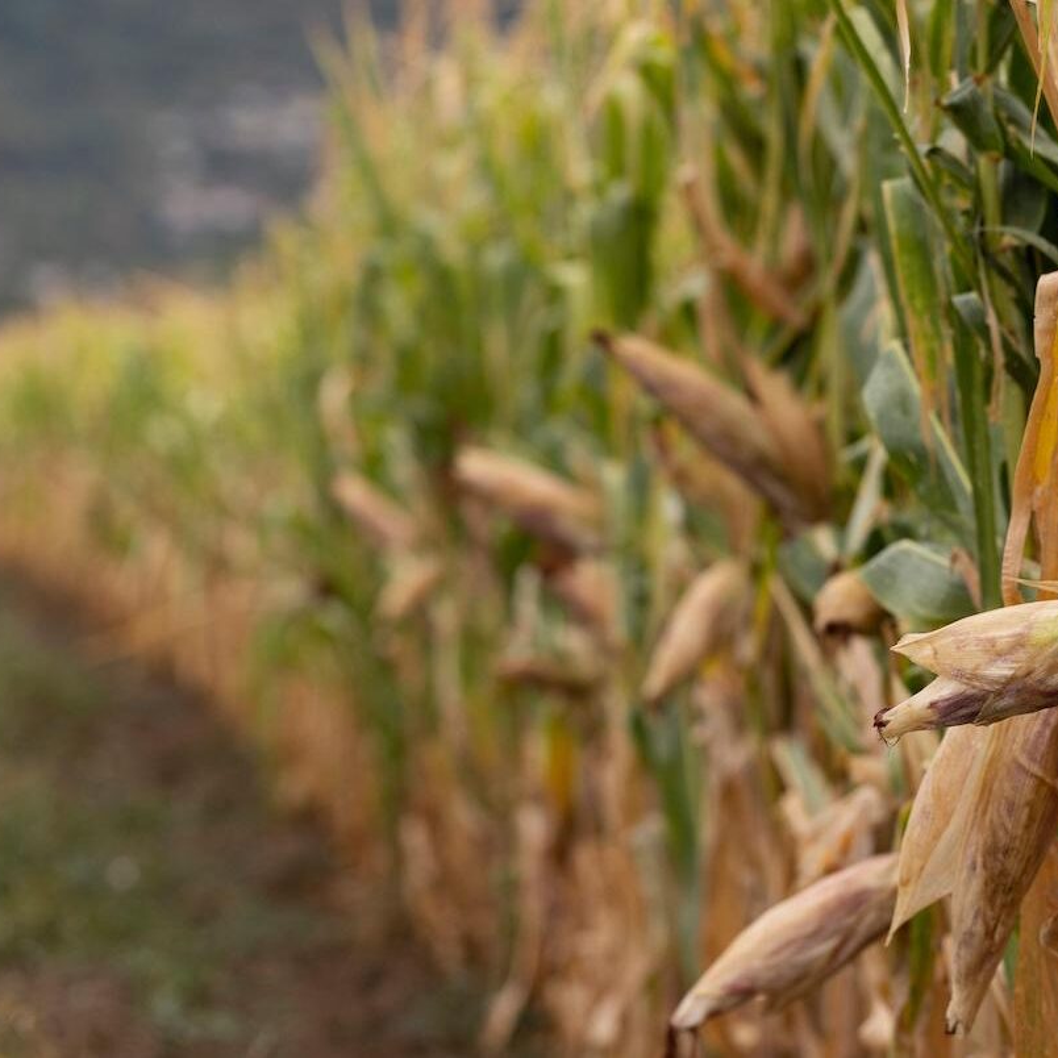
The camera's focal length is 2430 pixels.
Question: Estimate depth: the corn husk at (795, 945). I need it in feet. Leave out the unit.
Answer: 6.3

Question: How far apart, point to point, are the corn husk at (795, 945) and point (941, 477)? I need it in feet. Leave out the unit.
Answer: 1.3

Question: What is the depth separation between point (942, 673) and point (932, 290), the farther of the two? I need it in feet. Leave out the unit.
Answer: 1.0

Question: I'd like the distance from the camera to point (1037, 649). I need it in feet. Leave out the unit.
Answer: 5.1

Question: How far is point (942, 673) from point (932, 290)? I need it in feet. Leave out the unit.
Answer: 1.4

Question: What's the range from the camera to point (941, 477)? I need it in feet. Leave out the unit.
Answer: 6.3

